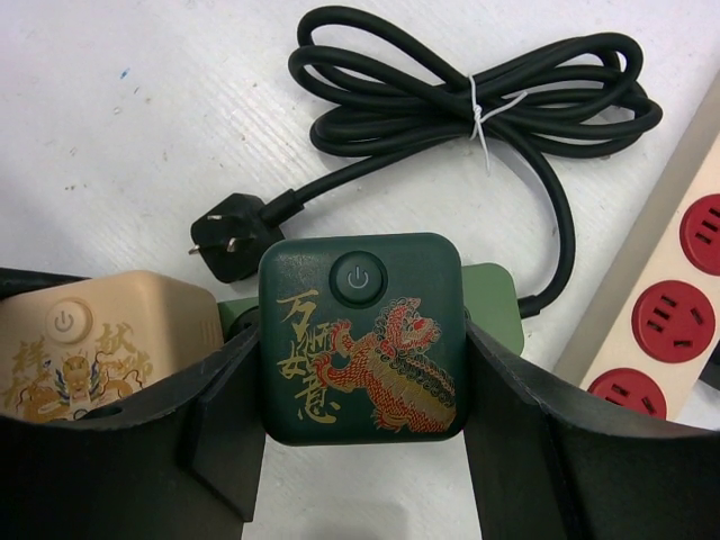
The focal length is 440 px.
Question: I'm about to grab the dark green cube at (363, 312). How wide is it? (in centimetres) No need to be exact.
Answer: 5 cm

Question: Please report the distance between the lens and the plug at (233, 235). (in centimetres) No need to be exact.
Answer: 19 cm

